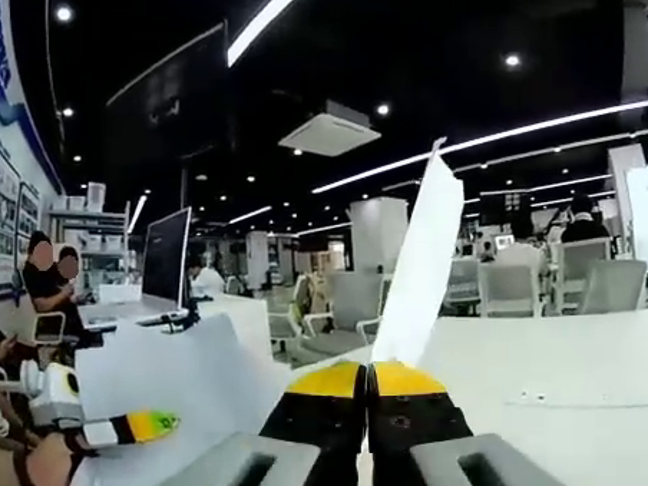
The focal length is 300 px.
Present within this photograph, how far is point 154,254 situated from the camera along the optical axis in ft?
2.65

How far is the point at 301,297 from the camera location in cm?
263.6

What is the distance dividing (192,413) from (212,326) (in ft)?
0.32

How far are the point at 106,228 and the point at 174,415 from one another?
5028 mm

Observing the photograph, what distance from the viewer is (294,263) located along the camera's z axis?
5.23m

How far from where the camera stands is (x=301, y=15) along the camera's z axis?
6.469 ft

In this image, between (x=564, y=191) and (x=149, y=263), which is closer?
(x=149, y=263)

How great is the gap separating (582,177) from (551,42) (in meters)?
3.72

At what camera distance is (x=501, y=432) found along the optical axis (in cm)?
28.7

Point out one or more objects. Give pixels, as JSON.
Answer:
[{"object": "sheet", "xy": [417, 264]}]

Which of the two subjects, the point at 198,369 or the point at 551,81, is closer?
the point at 198,369

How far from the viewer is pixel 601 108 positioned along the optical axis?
2.32 meters

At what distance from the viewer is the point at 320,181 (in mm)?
5178

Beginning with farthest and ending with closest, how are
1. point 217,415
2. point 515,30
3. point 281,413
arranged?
1. point 515,30
2. point 217,415
3. point 281,413

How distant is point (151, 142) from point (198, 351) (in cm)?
70.9

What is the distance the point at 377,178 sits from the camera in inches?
204.11

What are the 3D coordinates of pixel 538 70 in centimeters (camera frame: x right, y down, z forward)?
(226.6, -187.6, 226.2)

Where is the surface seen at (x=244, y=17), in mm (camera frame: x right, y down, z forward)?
(-750, -1868, 1974)
